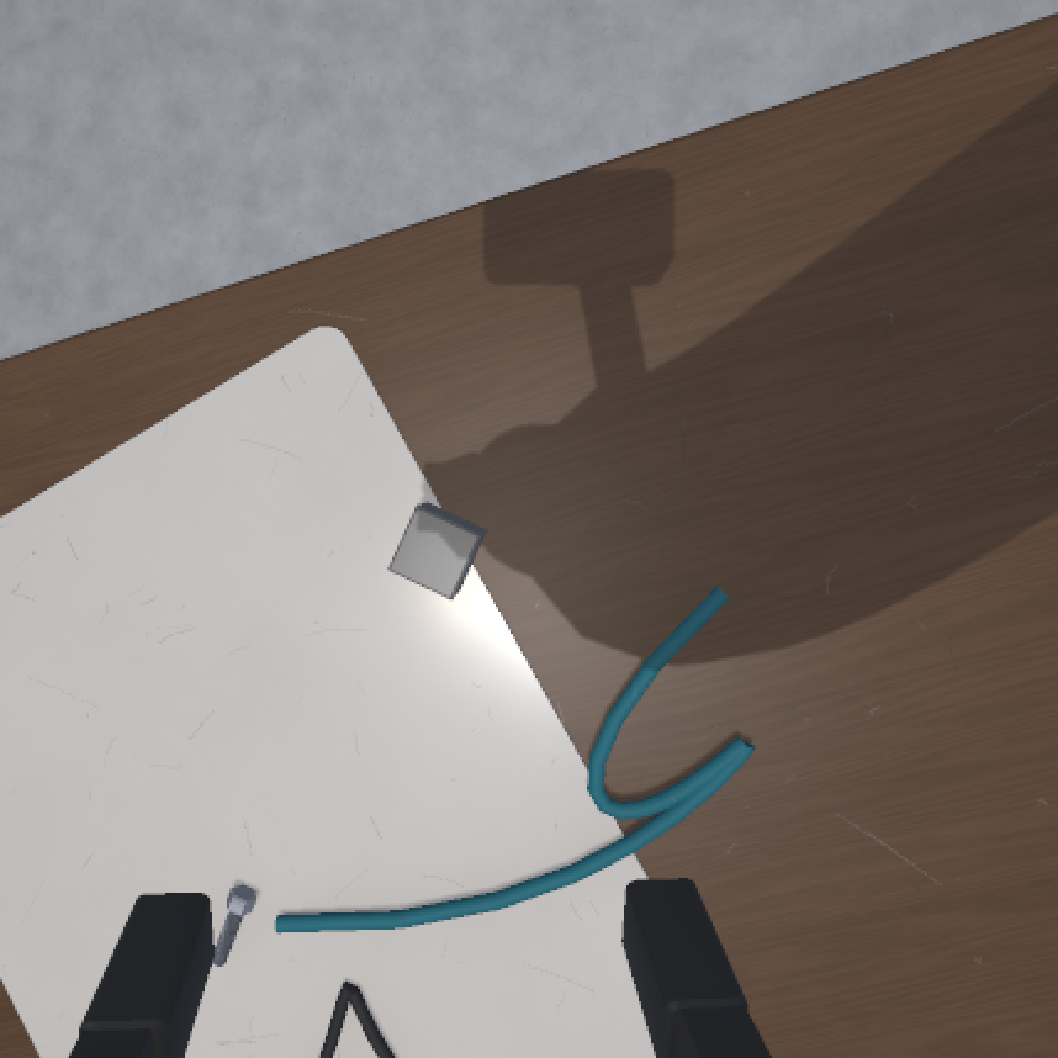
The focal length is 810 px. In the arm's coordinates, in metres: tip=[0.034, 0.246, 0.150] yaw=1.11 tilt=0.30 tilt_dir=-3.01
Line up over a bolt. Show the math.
Bolt: pixel (237, 911)
Where the gripper would land: (520, 601)
Offset right in the picture ≈ -0.106 m
Offset up in the picture ≈ -0.116 m
Picture right, in the arm's axes = (cos(yaw), sin(yaw)) = (cos(1.11), sin(1.11)) = (0.445, 0.896)
Picture up, in the arm's axes = (-sin(yaw), cos(yaw)) = (-0.896, 0.445)
Move = offset right × picture right + offset up × picture up = -0.106 × (0.445, 0.896) + (-0.116) × (-0.896, 0.445) = (0.057, -0.147) m
New position = tip + move = (0.034, 0.246) + (0.057, -0.147) = (0.091, 0.099) m
Distance to move = √(0.057² + (-0.147)²) = 0.158 m
Lined up already (within 0.02 m)? 0.158 ≥ 0.02, so no
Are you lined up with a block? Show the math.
Block: pixel (437, 551)
Where the gripper would land: (520, 601)
Offset right in the picture ≈ -0.027 m
Offset up in the picture ≈ 0.021 m
Picture right, in the arm's axes = (cos(yaw), sin(yaw)) = (cos(1.11), sin(1.11)) = (0.445, 0.896)
Picture up, in the arm's axes = (-sin(yaw), cos(yaw)) = (-0.896, 0.445)
Move = offset right × picture right + offset up × picture up = -0.027 × (0.445, 0.896) + 0.021 × (-0.896, 0.445) = (-0.031, -0.015) m
New position = tip + move = (0.034, 0.246) + (-0.031, -0.015) = (0.003, 0.231) m
Distance to move = √((-0.031)² + (-0.015)²) = 0.034 m
Lined up (within 0.02 m)? 0.034 ≥ 0.02, so no
